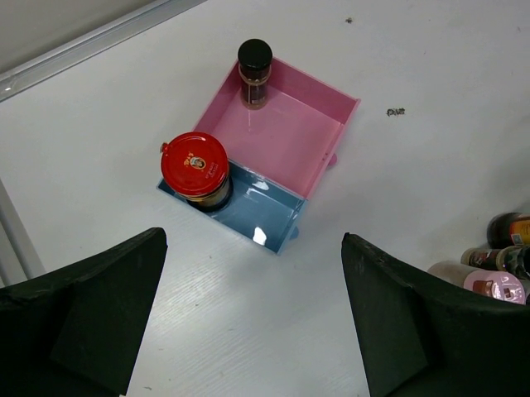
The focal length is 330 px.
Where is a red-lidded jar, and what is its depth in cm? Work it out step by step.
Position in the image: (194, 165)
Endpoints: (163, 177), (228, 167)
Apparent span = √((228 − 163)² + (177 − 167)²) = 66 px
Physical span ≈ 6.4 cm
Distance = focal length × physical span / apparent span = 330 × 6.4 / 66 = 32.0 cm
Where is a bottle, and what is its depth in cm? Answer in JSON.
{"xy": [508, 229], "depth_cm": 42.1}
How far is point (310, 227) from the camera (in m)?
0.452
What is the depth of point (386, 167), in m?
0.473
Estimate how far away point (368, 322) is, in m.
0.110
